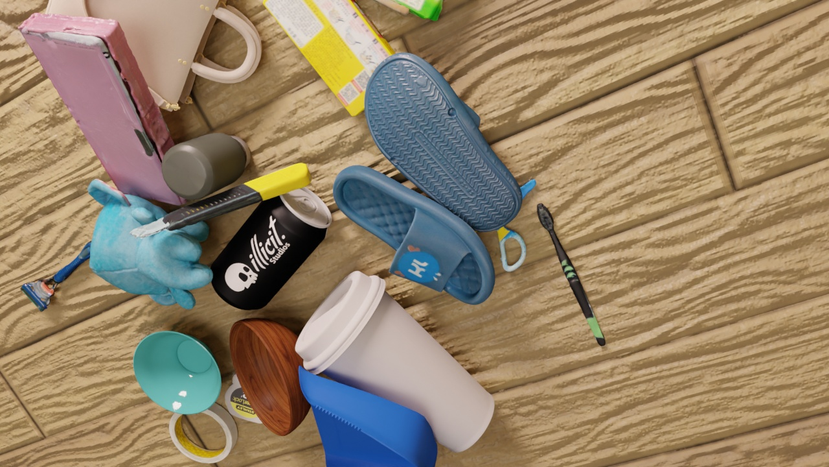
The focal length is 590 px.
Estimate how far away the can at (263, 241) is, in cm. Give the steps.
Edge pixels: (315, 194), (223, 300)
Real size parallel to the image plane ≈ 16.2 cm
Size in pixels = √((315 − 223)² + (300 − 194)²) = 140 px
Distance from the camera = focal length × real size / size in pixels = 590 × 16.2 / 140 = 68.3 cm
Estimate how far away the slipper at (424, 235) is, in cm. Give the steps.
Edge pixels: (333, 195), (494, 281)
Real size parallel to the image plane ≈ 19.9 cm
Size in pixels = √((494 − 333)² + (281 − 195)²) = 183 px
Distance from the camera = focal length × real size / size in pixels = 590 × 19.9 / 183 = 64.2 cm
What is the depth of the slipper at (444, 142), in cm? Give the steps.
Edge pixels: (374, 71), (508, 223)
Real size parallel to the image plane ≈ 21.3 cm
Size in pixels = √((508 − 374)² + (223 − 71)²) = 203 px
Distance from the camera = focal length × real size / size in pixels = 590 × 21.3 / 203 = 61.9 cm
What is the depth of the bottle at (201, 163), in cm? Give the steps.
Edge pixels: (166, 183), (245, 143)
Real size parallel to the image plane ≈ 9.7 cm
Size in pixels = √((245 − 166)² + (183 − 143)²) = 89 px
Distance from the camera = focal length × real size / size in pixels = 590 × 9.7 / 89 = 64.3 cm
